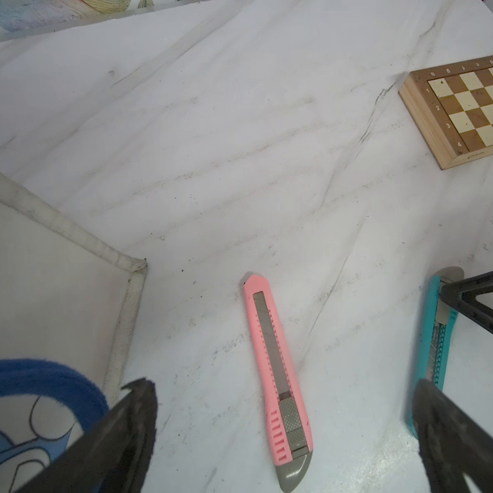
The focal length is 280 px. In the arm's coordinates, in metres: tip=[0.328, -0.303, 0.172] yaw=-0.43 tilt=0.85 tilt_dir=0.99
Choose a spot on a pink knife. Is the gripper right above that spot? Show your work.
Pink knife: at (267, 341)
Where the gripper would land: (257, 370)
Gap right in the image ≈ 0.008 m
Gap up in the image ≈ 0.023 m
Image right, in the arm's axes = (cos(yaw), sin(yaw)) = (cos(-0.43), sin(-0.43)) = (0.909, -0.417)
Image up, in the arm's axes = (-sin(yaw), cos(yaw)) = (0.417, 0.909)
Move = gap right × image right + gap up × image up = 0.008 × (0.909, -0.417) + 0.023 × (0.417, 0.909) = (0.017, 0.018) m
Target = tip + move = (0.328, -0.303) + (0.017, 0.018) = (0.345, -0.285) m
Distance to move = √(0.017² + 0.018²) = 0.025 m
Lined up (within 0.02 m)? 0.025 ≥ 0.02, so no
